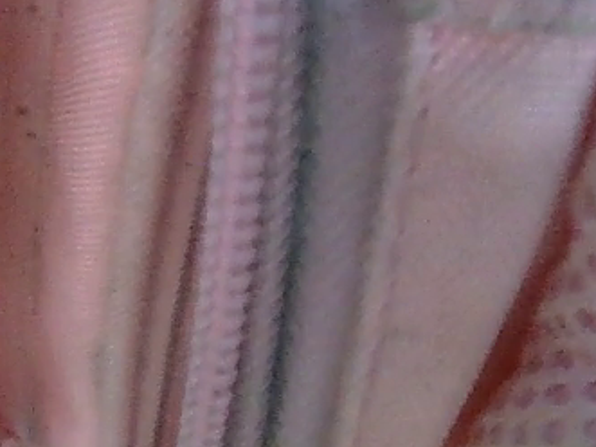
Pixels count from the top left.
Is point 337,91 nearer the camera than point 13,303 is? Yes.
Tell me the distance from the camera to point 395,27. Measure in inches. Use a full sentence. Seen from the camera, point 395,27 lies at a depth of 2.5 inches.
Give me the range from the camera to point 546,17. Measure in inches. Use a full sentence. The range from the camera to point 546,17 is 2.5 inches.
What's the depth to point 503,265 in inches? Use a full sentence. The range from the camera to point 503,265 is 2.8 inches.
Depth of point 533,328 from the viewer in inches? Use a full sentence. Judging by eye, point 533,328 is 2.9 inches from the camera.
Estimate the distance from the camera to point 350,87. Measure in inches. Use a full sentence. The camera is separated from point 350,87 by 2.6 inches.
